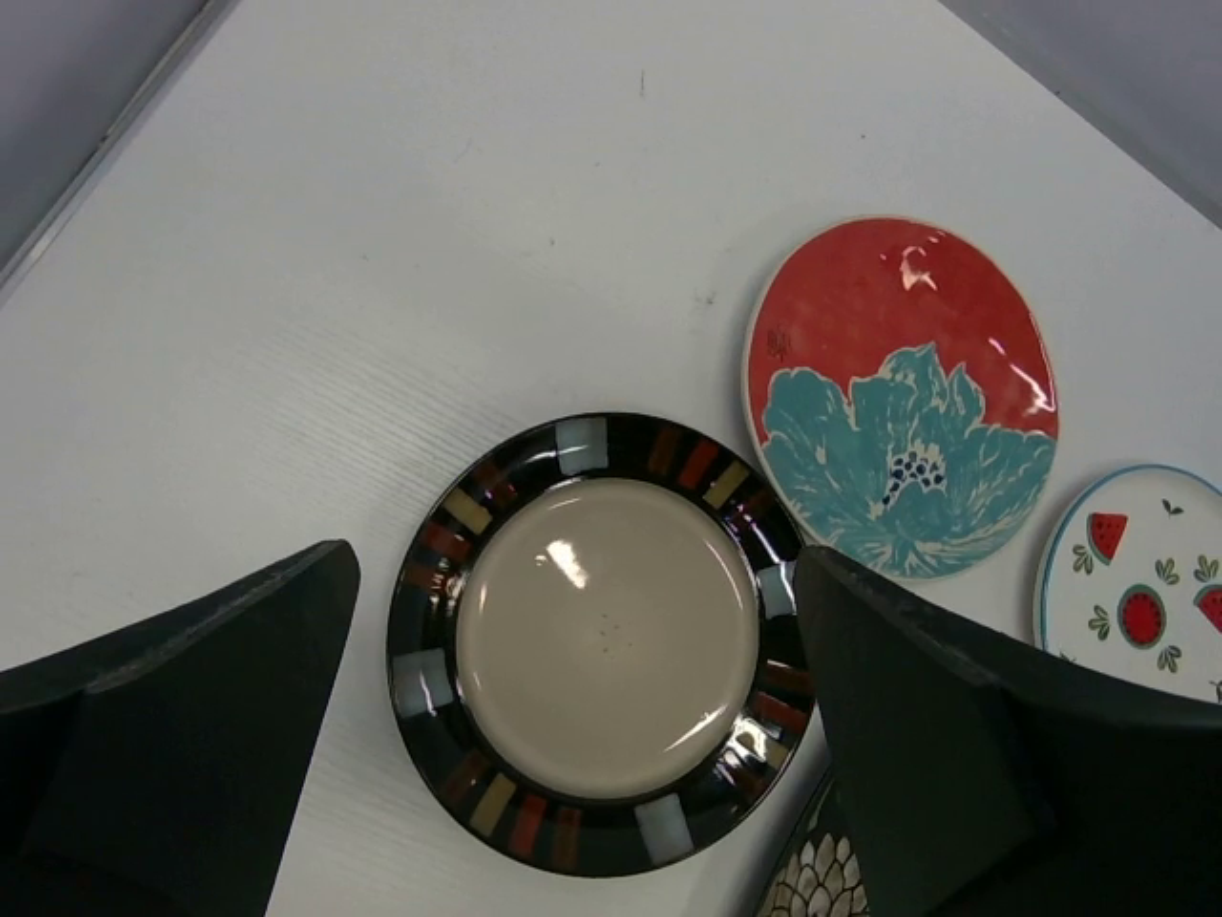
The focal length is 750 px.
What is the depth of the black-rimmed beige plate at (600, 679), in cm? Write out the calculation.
True span ≈ 22.0 cm
Opposite edges: (581, 417), (614, 874)
Span in pixels = √((614 - 581)² + (874 - 417)²) = 458 px
Depth = focal length × true span / span in pixels = 750 × 22.0 / 458 = 36.0 cm
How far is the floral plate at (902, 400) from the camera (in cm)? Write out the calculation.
True span ≈ 21.1 cm
Opposite edges: (809, 243), (994, 551)
Span in pixels = √((994 - 809)² + (551 - 243)²) = 359 px
Depth = focal length × true span / span in pixels = 750 × 21.1 / 359 = 44.1 cm
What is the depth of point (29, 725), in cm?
6.5
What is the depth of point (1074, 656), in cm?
46.2
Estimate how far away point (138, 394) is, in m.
0.339
